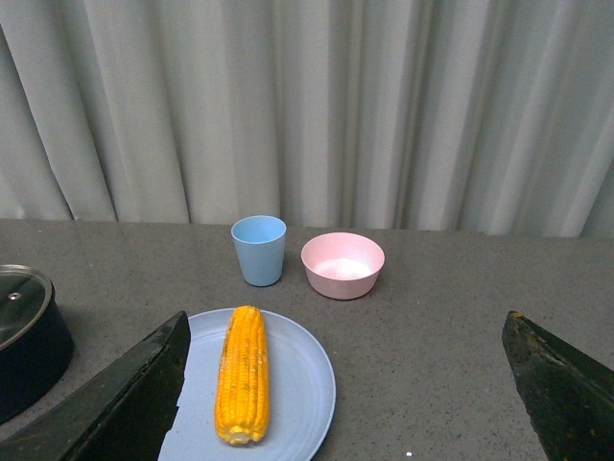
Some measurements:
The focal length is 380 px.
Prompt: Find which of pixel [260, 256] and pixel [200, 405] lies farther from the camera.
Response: pixel [260, 256]

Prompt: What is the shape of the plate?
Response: The plate is round.

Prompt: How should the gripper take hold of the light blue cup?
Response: It should grasp the cup gently by its sides and keep it upright.

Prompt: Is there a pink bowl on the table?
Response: Yes, there is.

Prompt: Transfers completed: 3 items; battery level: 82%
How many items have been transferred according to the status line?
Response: 3 items.

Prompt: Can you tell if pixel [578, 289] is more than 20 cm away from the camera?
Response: yes

